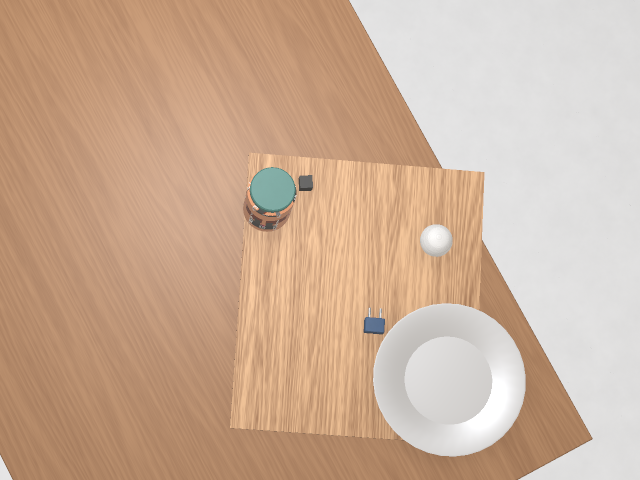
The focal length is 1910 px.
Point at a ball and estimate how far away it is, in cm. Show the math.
Location: (436, 240)
Edges: (424, 229), (447, 251)
Span in pixels = sqrt((447 - 424)**2 + (251 - 229)**2) = 32 px
Physical span ~ 5.5 cm
Depth = focal length * physical span / span in pixels = 1910 * 5.5 / 32 = 328.3 cm
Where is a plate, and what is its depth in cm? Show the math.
Location: (449, 379)
Edges: (394, 325), (503, 434)
Span in pixels = sqrt((503 - 394)**2 + (434 - 325)**2) = 154 px
Physical span ~ 26.3 cm
Depth = focal length * physical span / span in pixels = 1910 * 26.3 / 154 = 326.2 cm
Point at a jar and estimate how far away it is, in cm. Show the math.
Location: (269, 199)
Edges: (247, 191), (292, 207)
Span in pixels = sqrt((292 - 247)**2 + (207 - 191)**2) = 48 px
Physical span ~ 8.2 cm
Depth = focal length * physical span / span in pixels = 1910 * 8.2 / 48 = 326.3 cm
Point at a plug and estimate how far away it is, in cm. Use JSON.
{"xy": [374, 323], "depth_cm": 328.1}
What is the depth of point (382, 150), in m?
3.38
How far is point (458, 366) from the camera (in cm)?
329.4
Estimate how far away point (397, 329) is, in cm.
328.7
